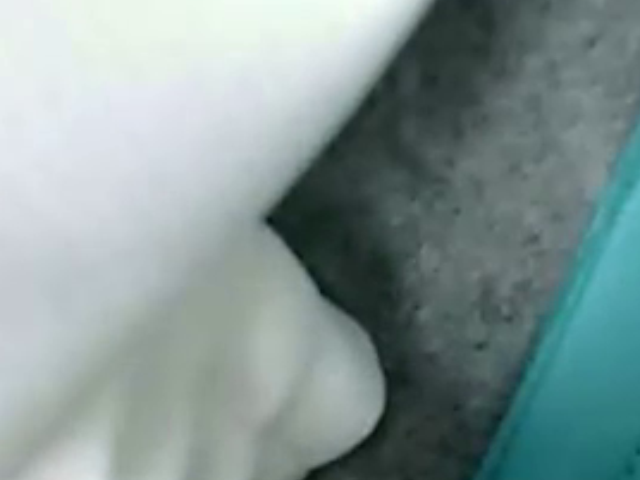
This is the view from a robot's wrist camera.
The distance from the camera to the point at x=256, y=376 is 0.125 metres.
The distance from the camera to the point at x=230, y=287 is 0.124 metres.
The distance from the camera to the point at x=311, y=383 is 0.126 metres.
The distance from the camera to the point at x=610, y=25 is 0.104 metres.
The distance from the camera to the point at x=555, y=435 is 0.120 metres.
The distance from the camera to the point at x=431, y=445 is 0.119 metres.
